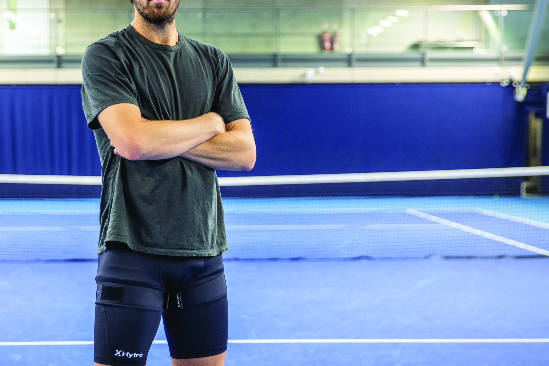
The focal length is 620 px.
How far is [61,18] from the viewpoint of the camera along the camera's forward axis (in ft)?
45.3

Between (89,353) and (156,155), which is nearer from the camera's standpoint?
(156,155)

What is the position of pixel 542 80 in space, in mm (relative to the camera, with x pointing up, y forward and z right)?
(2381, 14901, 6169)

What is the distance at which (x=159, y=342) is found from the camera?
4.16 metres

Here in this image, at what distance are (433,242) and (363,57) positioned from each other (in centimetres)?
724

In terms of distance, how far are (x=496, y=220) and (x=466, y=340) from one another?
683cm

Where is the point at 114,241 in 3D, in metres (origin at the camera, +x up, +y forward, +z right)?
(-0.16, 1.62, -0.42)

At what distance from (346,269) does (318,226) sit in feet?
10.9

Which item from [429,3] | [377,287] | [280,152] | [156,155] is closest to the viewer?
[156,155]

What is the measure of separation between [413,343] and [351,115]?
34.4 ft

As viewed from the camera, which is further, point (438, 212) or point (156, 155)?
point (438, 212)

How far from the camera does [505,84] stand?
14558 mm

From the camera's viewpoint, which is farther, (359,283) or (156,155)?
(359,283)

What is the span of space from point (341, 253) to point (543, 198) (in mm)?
8936

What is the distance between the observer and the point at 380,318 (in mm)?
4820

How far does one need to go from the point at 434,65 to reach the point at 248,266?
971cm

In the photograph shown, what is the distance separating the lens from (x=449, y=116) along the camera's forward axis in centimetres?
1457

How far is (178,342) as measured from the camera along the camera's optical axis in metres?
1.74

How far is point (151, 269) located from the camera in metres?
1.63

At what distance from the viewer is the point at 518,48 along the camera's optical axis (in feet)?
48.5

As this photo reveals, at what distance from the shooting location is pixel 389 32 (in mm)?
14651

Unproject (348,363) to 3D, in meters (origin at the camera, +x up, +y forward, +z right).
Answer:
(-1.08, 3.83, 0.44)

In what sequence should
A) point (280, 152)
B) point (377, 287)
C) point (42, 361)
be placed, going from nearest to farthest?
point (42, 361) < point (377, 287) < point (280, 152)
